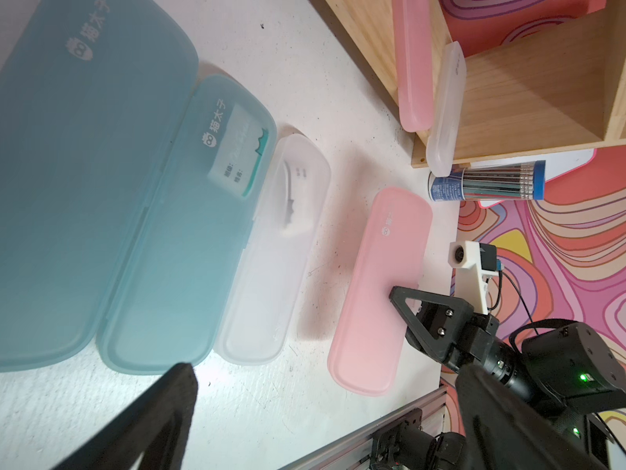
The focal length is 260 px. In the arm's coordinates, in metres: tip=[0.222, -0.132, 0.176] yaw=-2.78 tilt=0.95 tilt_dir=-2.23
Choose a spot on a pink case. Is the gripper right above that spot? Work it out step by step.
Pink case: pixel (369, 333)
Going straight down, the gripper lands at: (177, 302)
Error right in the image ≈ 0.170 m
Error up in the image ≈ -0.059 m
Image right, in the arm's axes = (cos(yaw), sin(yaw)) = (cos(-2.78), sin(-2.78)) = (-0.935, -0.354)
Image up, in the arm's axes = (-sin(yaw), cos(yaw)) = (0.354, -0.935)
Move = error right × image right + error up × image up = 0.170 × (-0.935, -0.354) + (-0.059) × (0.354, -0.935) = (-0.180, -0.005) m
Goal = tip + move = (0.222, -0.132) + (-0.180, -0.005) = (0.042, -0.137) m
Length of the move = √((-0.180)² + (-0.005)²) = 0.180 m
Lined up (within 0.02 m)? 0.180 ≥ 0.02, so no
